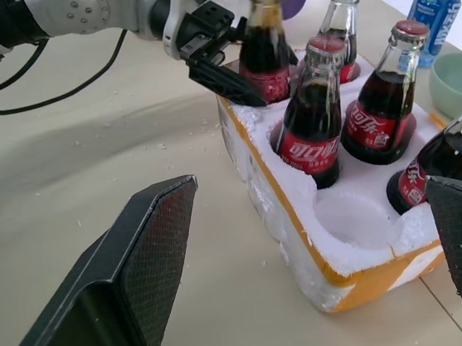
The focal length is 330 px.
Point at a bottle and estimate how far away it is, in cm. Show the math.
Position in the image: (380, 123)
Endpoints: (363, 160), (421, 23)
Size in pixels = √((421 − 363)² + (160 − 23)²) = 149 px
True size ≈ 12.5 cm
Depth = focal length × true size ÷ size in pixels = 330 × 12.5 ÷ 149 = 27.7 cm
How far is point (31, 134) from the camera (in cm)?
40.5
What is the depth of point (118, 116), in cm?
43.7
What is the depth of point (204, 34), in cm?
30.3
